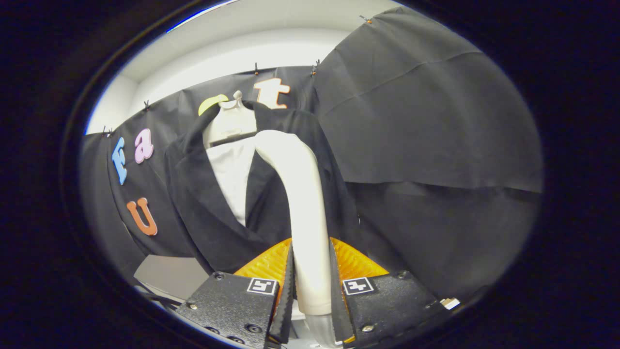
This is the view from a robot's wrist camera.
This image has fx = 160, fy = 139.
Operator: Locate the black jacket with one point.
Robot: (193,203)
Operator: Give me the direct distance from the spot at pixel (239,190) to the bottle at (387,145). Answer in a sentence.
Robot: I don't see any bottle in this image.
